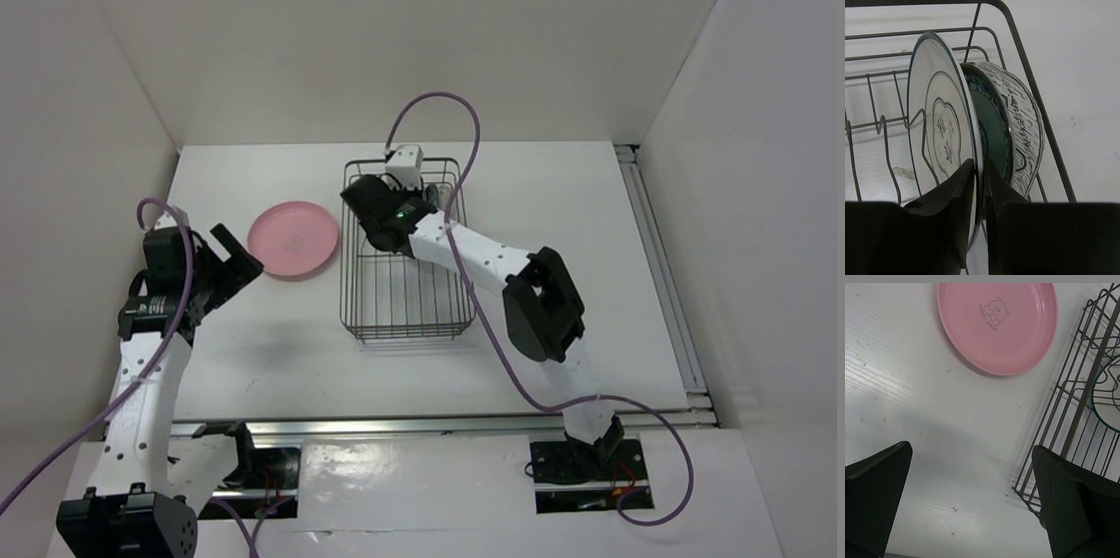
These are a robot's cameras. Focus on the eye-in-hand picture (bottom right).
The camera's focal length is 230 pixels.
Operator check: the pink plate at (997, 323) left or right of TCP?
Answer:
Right, judging by the image.
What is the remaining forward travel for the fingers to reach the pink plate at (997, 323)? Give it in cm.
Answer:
25 cm from the fingertips.
